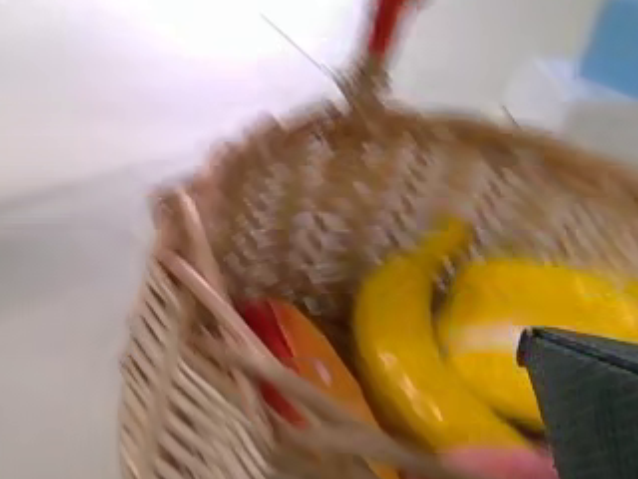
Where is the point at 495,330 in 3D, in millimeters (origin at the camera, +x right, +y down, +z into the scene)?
(63, 34, 300)

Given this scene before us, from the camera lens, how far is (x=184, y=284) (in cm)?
19.7

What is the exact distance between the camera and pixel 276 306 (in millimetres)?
280

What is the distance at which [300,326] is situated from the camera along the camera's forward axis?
27.5cm

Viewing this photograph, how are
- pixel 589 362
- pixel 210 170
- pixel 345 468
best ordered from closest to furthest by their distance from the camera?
pixel 589 362
pixel 345 468
pixel 210 170

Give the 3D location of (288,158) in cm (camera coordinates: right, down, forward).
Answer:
(-1.2, -2.9, 28.9)

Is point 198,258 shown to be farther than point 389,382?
No

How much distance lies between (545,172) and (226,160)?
134 mm

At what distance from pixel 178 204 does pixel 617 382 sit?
155 mm

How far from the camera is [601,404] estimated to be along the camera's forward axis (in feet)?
0.30

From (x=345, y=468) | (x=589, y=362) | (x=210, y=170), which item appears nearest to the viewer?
(x=589, y=362)

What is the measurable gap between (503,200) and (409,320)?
2.60 inches

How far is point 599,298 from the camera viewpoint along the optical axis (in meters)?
0.30

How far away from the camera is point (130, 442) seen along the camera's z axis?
0.24 metres

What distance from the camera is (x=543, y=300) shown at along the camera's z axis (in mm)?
306

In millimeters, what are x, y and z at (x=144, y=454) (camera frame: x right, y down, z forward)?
(-51, 63, 223)

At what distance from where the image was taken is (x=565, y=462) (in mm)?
98

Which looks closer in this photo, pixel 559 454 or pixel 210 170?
pixel 559 454

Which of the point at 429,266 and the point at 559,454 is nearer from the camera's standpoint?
the point at 559,454

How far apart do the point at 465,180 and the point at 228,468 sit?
0.579 feet

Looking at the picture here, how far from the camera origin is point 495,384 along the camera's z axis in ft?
0.94

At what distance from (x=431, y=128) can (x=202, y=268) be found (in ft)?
0.47

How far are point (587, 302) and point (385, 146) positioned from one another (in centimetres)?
9.3
